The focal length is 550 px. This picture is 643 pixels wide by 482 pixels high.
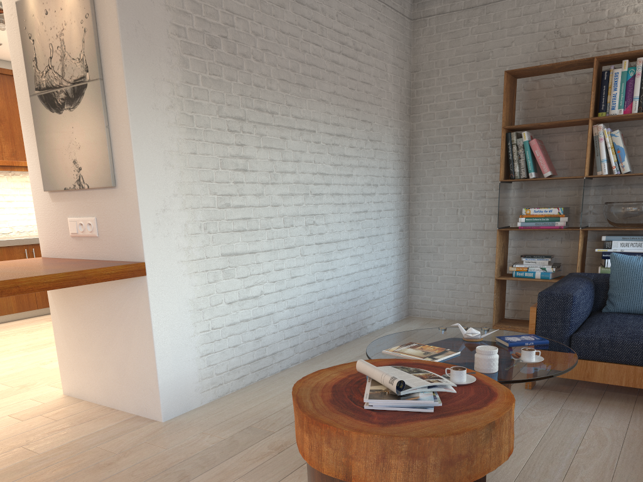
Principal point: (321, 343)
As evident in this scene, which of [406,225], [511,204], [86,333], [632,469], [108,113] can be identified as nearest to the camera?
[632,469]

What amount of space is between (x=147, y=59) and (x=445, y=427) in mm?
2366

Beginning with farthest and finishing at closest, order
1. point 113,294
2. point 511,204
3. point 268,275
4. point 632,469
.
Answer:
point 511,204 → point 268,275 → point 113,294 → point 632,469

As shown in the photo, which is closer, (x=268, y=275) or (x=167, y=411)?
(x=167, y=411)

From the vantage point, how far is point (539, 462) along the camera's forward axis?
2.53m

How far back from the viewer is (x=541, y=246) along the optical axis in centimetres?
494

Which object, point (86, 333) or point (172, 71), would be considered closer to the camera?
point (172, 71)

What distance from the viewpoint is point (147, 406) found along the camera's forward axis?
3.19m

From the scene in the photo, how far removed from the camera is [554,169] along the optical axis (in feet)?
15.3

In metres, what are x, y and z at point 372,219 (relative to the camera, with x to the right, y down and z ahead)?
(0.45, -1.11, 4.92)

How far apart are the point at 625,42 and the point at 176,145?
3.63 metres

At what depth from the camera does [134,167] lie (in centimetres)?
281

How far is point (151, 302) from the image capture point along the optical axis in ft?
9.79

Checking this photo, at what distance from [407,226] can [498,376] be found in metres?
3.34

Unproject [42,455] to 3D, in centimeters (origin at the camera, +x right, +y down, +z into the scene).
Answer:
(-141, 57, 276)

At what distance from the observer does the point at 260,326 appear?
12.4 ft

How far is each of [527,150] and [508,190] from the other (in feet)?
1.33

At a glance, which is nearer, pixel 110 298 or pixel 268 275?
pixel 110 298

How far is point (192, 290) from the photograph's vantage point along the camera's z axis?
3.22m

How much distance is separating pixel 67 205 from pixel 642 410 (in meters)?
3.50

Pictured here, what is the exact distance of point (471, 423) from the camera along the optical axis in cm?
187

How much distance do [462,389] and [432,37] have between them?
4166 millimetres

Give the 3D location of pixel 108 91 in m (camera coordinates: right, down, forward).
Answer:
(-1.08, -1.28, 2.78)
